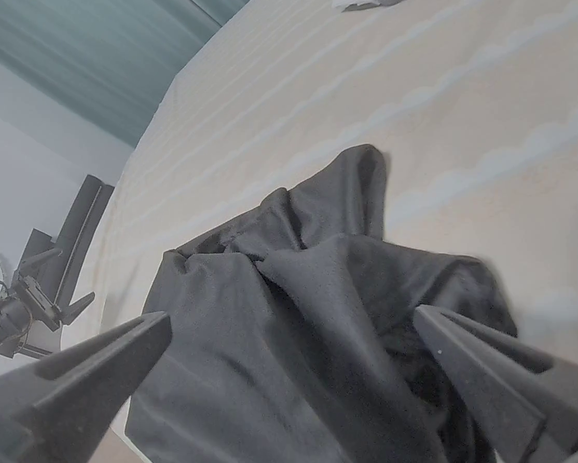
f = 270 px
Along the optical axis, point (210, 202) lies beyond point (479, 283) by 0.217 metres.
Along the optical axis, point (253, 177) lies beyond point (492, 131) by 0.150 metres.
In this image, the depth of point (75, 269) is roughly 1.844 metres.
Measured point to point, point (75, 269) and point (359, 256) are 2.474 metres apart.
